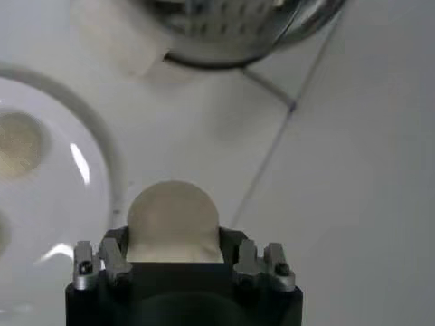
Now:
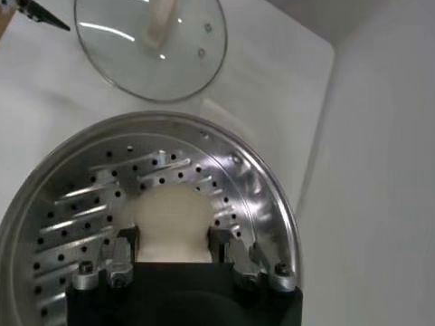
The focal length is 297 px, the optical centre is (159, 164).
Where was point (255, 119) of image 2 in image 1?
out of view
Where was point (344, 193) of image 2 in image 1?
[370, 33]
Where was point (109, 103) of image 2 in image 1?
out of view
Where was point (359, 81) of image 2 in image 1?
out of view
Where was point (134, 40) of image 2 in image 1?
out of view
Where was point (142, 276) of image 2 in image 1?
on the gripper
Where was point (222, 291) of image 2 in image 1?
on the gripper
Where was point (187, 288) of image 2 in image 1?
on the gripper
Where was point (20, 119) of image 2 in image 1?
out of view
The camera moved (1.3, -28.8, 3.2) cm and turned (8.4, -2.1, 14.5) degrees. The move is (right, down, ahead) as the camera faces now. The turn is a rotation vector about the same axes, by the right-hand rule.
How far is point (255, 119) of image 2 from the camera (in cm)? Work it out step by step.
In image 1: out of view, so can't triangulate
Depth ≈ 57.0 cm
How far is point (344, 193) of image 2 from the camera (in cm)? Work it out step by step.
In image 1: (370, 33)
Lens distortion: small
With the camera's turn undone = (370, 33) rotated by (-8.4, 2.1, -14.5) degrees = (339, 32)
Shift in y = 32 - 193 = -161 px
Pixels from centre = 32 - 164 = -132 px
Depth = (focal length × move down - pixels from centre × move ahead) / shift = (297 × (-28.8) - (-132) × 3.2) / (-161) = (-8553.6 - (-422.4)) / (-161) = -8131.2 / (-161) = 50.5 cm
